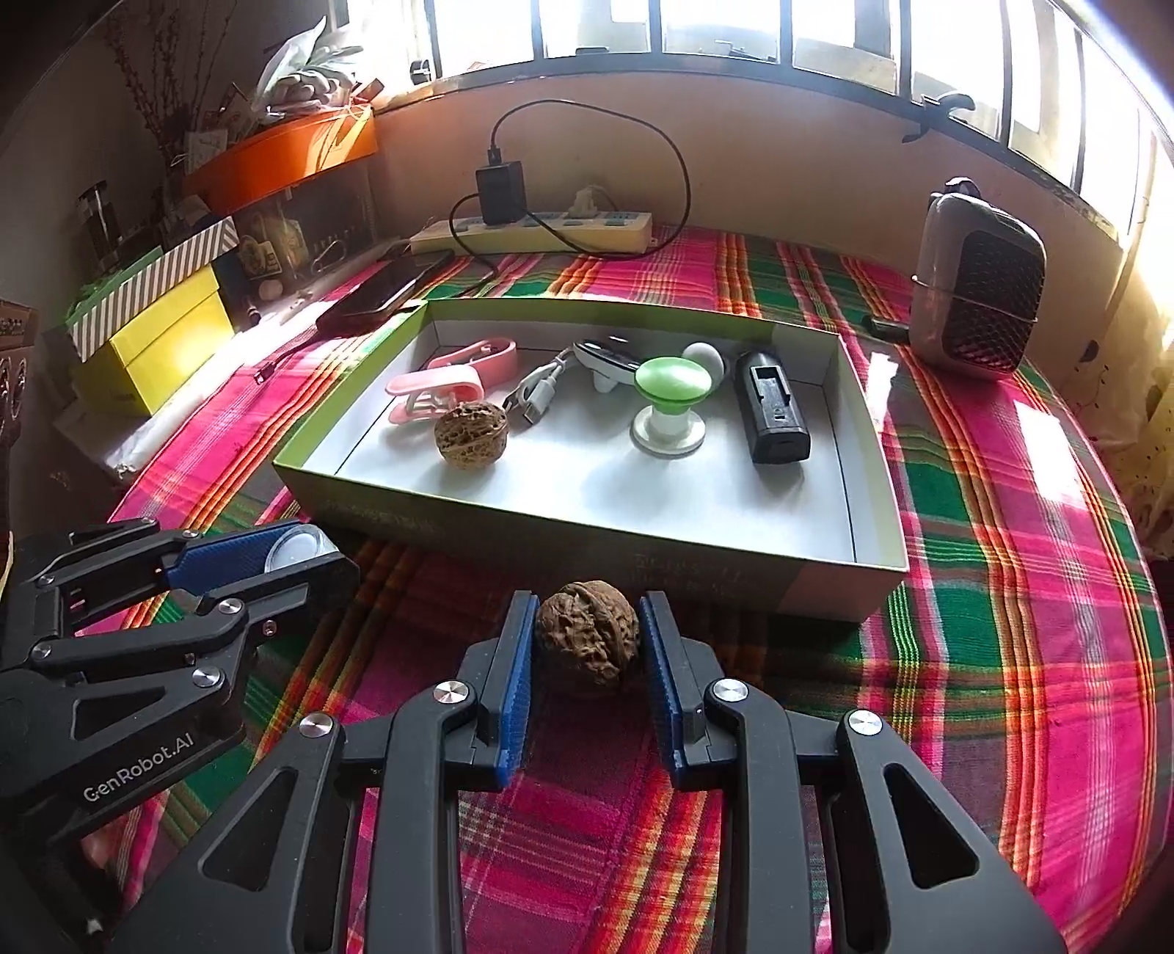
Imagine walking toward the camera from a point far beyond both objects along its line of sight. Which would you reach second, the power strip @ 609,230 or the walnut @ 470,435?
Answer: the walnut
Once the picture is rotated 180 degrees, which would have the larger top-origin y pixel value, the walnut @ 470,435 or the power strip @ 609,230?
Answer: the power strip
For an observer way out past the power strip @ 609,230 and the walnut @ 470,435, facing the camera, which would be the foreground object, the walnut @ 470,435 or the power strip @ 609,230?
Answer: the power strip
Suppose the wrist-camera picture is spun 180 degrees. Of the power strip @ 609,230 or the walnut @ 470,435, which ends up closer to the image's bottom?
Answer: the power strip
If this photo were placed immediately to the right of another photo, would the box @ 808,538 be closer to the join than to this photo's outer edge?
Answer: no
